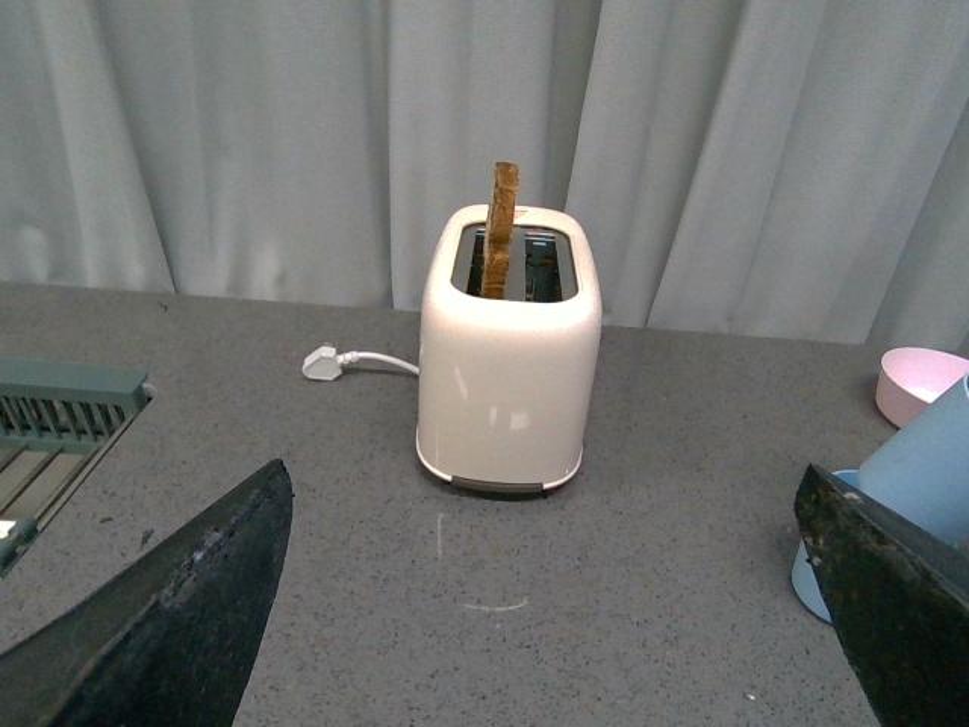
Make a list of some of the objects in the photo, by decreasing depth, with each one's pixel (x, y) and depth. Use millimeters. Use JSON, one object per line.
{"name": "pink bowl", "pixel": [910, 379], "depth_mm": 637}
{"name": "green dish rack", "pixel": [58, 420], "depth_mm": 592}
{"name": "white toaster", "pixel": [504, 385], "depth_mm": 413}
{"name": "blue cup", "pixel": [921, 473], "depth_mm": 331}

